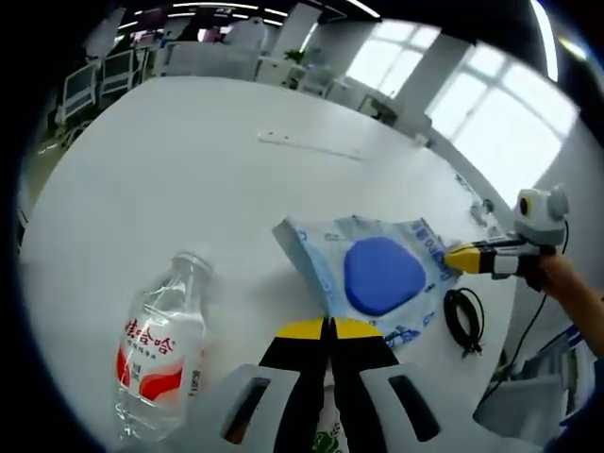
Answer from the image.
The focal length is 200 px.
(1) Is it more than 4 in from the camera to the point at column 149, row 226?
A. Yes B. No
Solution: A. Yes
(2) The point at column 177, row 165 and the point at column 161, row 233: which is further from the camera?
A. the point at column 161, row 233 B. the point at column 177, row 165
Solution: B. the point at column 177, row 165
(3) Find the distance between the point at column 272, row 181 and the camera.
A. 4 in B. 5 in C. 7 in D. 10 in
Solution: D. 10 in
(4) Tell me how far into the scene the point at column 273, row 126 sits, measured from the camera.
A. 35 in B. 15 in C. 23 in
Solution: B. 15 in
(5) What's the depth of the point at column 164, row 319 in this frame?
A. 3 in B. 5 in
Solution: A. 3 in
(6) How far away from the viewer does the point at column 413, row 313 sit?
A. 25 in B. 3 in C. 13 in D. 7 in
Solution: D. 7 in
